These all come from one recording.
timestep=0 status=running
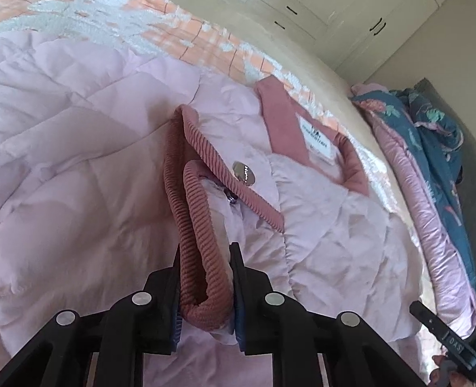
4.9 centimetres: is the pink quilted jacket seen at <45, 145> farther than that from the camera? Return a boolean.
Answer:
True
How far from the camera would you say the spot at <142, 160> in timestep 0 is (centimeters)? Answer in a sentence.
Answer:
From the lens, the spot at <142, 160> in timestep 0 is about 14.0 centimetres away.
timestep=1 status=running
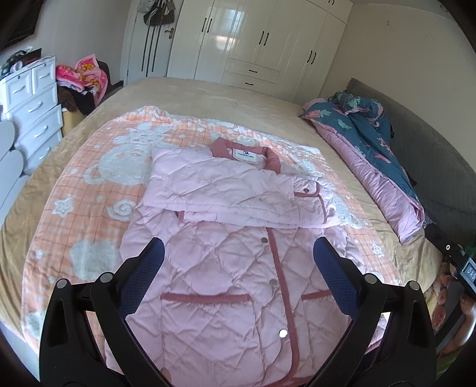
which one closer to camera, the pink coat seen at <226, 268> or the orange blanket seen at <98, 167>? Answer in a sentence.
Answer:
Between the pink coat seen at <226, 268> and the orange blanket seen at <98, 167>, the one more in the foreground is the pink coat.
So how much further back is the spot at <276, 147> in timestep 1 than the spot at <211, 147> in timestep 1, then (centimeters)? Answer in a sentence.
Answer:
With the spot at <211, 147> in timestep 1 set to zero depth, the spot at <276, 147> in timestep 1 sits at 19.3 centimetres.
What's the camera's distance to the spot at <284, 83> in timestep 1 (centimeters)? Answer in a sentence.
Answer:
The distance from the camera to the spot at <284, 83> in timestep 1 comes out to 242.5 centimetres.
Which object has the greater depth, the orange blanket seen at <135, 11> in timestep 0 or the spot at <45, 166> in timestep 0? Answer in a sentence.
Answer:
Of the pair the orange blanket seen at <135, 11> in timestep 0 and the spot at <45, 166> in timestep 0, the one farther out is the orange blanket seen at <135, 11> in timestep 0.
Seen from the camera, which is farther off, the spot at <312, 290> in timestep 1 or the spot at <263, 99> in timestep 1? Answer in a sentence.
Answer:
Given the spot at <312, 290> in timestep 1 and the spot at <263, 99> in timestep 1, the farther one from the lens is the spot at <263, 99> in timestep 1.
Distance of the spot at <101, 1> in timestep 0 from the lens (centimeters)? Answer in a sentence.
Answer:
The scene depth at the spot at <101, 1> in timestep 0 is 26.4 centimetres.
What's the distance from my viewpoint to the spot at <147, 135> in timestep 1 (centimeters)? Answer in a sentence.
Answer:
From where the picture was taken, the spot at <147, 135> in timestep 1 is about 57.7 centimetres away.
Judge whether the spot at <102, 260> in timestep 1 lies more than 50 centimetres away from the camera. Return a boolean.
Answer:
False
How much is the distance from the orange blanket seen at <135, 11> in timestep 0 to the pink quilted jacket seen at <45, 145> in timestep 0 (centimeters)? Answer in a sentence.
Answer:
Taking depth into account, the orange blanket seen at <135, 11> in timestep 0 and the pink quilted jacket seen at <45, 145> in timestep 0 are 36.0 centimetres apart.
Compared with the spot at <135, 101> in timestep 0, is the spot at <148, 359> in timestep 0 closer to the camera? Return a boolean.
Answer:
True
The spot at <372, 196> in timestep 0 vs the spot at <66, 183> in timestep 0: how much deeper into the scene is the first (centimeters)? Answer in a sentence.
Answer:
Measured from the camera, the spot at <372, 196> in timestep 0 sits behind the spot at <66, 183> in timestep 0 by 28.2 centimetres.
